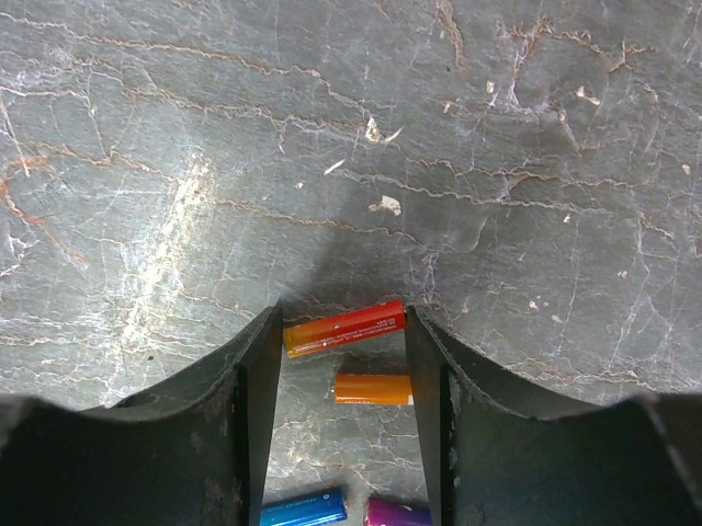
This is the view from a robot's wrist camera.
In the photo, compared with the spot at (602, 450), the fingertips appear higher.
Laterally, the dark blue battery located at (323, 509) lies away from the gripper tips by 0.008 metres left.
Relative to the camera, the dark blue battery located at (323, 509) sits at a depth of 0.158 metres.
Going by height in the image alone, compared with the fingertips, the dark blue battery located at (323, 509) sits lower.
